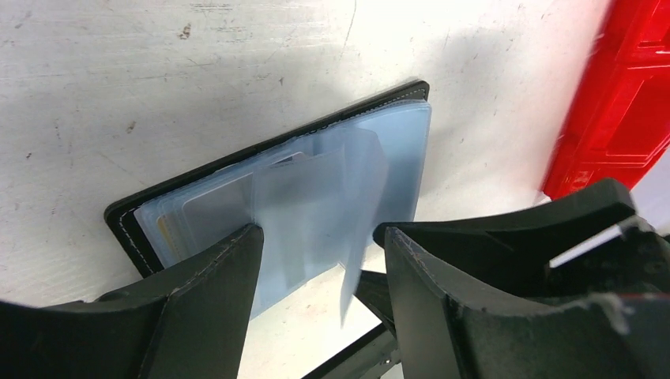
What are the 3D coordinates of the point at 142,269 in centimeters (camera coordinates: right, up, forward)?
(-7.5, -3.0, 13.4)

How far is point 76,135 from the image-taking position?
0.098 m

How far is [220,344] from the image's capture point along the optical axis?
9.8 cm

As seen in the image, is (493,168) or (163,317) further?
(493,168)

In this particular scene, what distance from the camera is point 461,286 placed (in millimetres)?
81

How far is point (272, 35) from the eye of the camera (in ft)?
0.390

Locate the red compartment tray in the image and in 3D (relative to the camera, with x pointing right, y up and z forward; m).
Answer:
(624,103), at (0.279, 0.087, 0.323)

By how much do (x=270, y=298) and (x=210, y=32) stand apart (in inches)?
5.63

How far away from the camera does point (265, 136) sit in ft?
0.458

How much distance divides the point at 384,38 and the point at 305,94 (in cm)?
4.5

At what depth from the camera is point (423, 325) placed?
0.084 metres

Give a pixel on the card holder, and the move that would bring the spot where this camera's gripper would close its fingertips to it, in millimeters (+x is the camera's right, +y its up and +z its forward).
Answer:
(276, 170), offset (-19, 27, -4)

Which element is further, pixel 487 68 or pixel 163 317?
pixel 487 68

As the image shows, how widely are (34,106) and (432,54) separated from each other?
0.543 feet

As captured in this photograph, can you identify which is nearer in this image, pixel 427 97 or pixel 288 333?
pixel 427 97

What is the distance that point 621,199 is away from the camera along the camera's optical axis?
0.144 metres

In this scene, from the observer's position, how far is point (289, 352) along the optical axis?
261mm

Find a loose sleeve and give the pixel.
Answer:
(365,205)

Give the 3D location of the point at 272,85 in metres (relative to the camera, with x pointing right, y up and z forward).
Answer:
(-0.023, 0.041, 0.129)

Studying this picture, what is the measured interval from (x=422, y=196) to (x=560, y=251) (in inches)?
4.20
